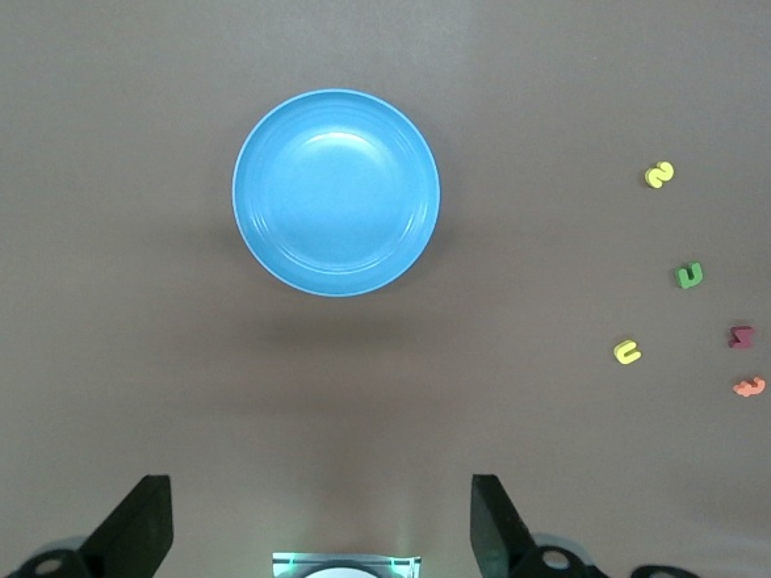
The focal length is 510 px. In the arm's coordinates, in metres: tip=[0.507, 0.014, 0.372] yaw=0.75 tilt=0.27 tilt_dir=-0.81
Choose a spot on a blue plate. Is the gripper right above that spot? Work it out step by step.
Blue plate: at (338, 175)
Going straight down, the gripper lands at: (342, 224)
Gap right in the picture ≈ -0.003 m
Gap up in the picture ≈ 0.048 m
Picture right, in the arm's axes = (cos(yaw), sin(yaw)) = (cos(0.75), sin(0.75)) = (0.732, 0.682)
Picture up, in the arm's axes = (-sin(yaw), cos(yaw)) = (-0.682, 0.732)
Move = gap right × picture right + gap up × picture up = -0.003 × (0.732, 0.682) + 0.048 × (-0.682, 0.732) = (-0.035, 0.033) m
Target = tip + move = (0.507, 0.014) + (-0.035, 0.033) = (0.472, 0.047) m
Length of the move = √((-0.035)² + 0.033²) = 0.048 m
Lined up (within 0.02 m)? 0.048 ≥ 0.02, so no
